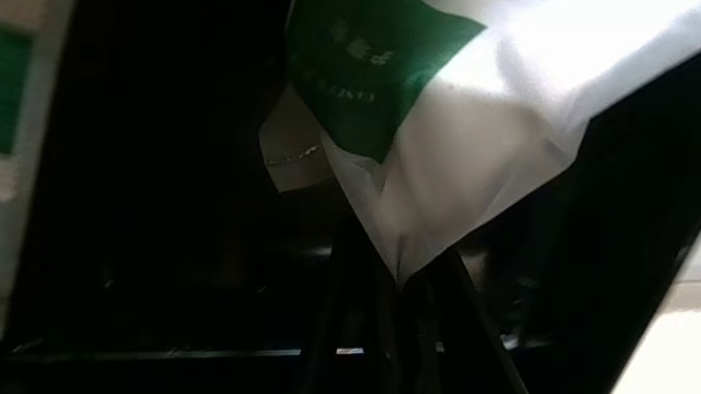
The z-distance from the camera to the spot at (36, 3) is 11.7 centimetres.
distance from the spot at (44, 116) to the spot at (24, 117) is roughly 0.4 centimetres
From where the picture was taken, the spot at (195, 285) is about 17.1 centimetres away.
Looking through the camera, the spot at (24, 117) is about 13.0 centimetres away.
